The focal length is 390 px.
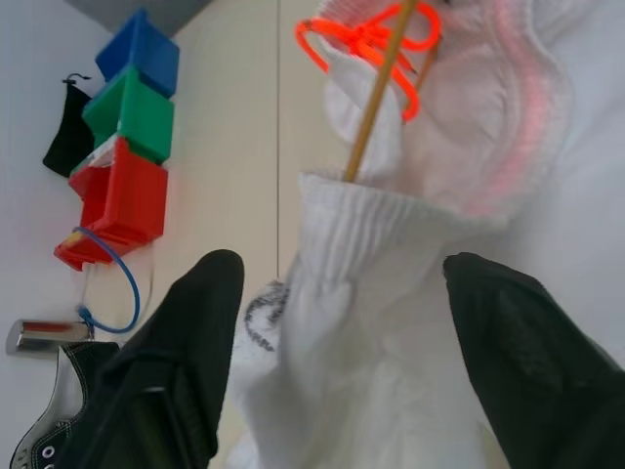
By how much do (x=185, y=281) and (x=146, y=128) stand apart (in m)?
0.511

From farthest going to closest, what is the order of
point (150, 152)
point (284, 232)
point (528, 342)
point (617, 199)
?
point (150, 152), point (284, 232), point (617, 199), point (528, 342)

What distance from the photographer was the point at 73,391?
0.402 metres

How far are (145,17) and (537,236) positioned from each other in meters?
0.641

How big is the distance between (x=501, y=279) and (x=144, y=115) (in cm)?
55.5

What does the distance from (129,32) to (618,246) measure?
68.9 cm

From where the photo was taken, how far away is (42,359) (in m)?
0.494

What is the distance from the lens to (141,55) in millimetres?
555

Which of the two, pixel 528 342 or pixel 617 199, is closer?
pixel 528 342

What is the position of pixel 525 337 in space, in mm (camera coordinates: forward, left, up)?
(65, -36, -17)

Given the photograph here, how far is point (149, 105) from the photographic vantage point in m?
0.542

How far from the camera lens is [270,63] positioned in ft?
1.446

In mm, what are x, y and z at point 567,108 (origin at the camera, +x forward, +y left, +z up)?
(207, -140, 70)

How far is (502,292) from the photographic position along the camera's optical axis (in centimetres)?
7.2

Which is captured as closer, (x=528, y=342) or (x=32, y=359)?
(x=528, y=342)

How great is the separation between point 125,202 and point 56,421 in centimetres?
24.8

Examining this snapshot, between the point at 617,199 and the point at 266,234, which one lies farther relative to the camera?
the point at 266,234

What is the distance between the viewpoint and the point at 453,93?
25.0cm

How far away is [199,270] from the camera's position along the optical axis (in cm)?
8.8

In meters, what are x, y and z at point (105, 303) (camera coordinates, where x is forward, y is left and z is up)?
(0.532, 0.288, -0.093)

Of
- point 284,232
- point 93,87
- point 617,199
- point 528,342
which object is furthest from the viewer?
point 93,87

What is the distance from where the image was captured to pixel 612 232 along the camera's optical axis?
18.5cm

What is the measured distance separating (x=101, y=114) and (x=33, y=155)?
0.382 feet
